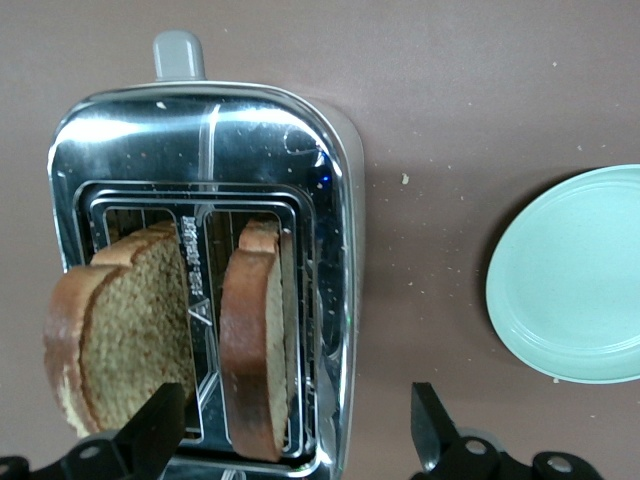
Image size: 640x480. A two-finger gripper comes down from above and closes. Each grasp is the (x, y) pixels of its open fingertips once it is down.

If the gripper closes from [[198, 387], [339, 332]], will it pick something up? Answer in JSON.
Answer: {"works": true}

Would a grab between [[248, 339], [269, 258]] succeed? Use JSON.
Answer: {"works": false, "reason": "too_narrow"}

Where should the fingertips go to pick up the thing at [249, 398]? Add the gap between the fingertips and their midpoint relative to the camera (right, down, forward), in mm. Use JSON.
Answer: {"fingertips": [[212, 346], [316, 348]], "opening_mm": 51, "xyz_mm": [-28, 49, 184]}

